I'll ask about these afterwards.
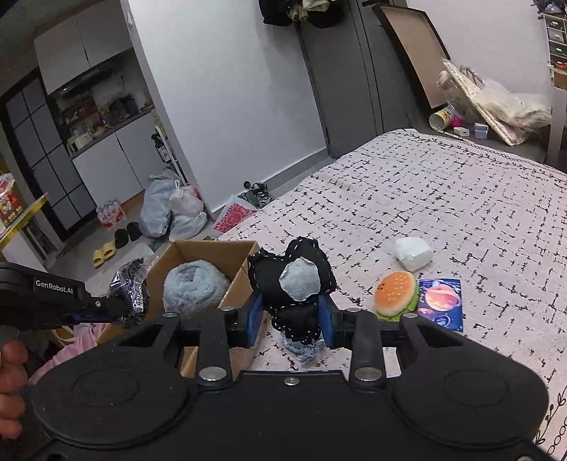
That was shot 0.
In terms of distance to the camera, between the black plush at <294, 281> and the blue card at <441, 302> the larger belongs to the blue card.
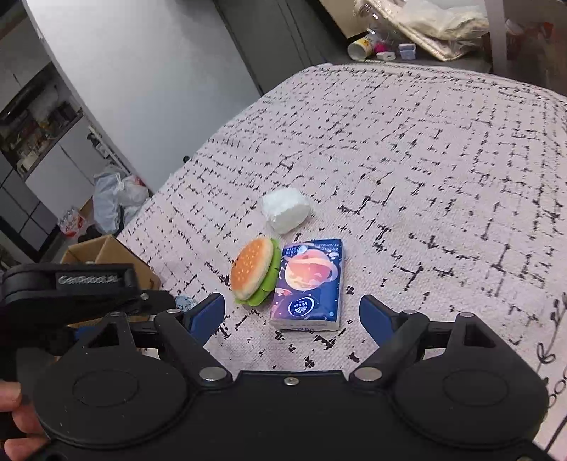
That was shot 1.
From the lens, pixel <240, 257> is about 24 centimeters away.
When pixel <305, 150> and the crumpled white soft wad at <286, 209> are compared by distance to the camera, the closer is the crumpled white soft wad at <286, 209>.
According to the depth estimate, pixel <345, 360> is 16 centimeters from the camera.
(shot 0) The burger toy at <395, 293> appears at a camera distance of 26 centimeters.
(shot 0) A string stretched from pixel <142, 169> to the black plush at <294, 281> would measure 256 centimeters.
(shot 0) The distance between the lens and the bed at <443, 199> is 41 centimeters.
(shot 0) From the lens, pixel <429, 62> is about 71 centimeters away.
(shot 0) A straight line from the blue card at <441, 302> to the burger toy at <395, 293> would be 5 centimeters long.
